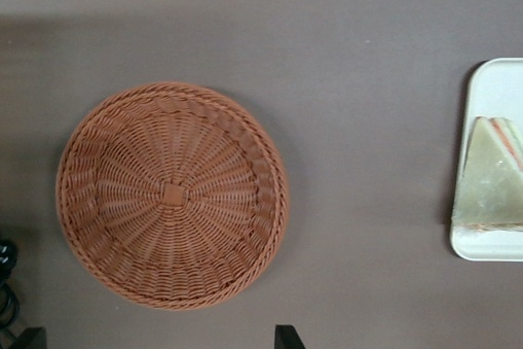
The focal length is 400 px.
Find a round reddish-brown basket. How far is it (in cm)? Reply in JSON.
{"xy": [174, 198], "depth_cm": 53.5}
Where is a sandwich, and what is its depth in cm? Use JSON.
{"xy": [499, 183], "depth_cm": 47.2}
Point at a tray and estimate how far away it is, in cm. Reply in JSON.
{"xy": [507, 84], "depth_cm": 49.7}
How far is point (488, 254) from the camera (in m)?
0.538
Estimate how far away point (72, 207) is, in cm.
51.4
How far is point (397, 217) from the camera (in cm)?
54.0
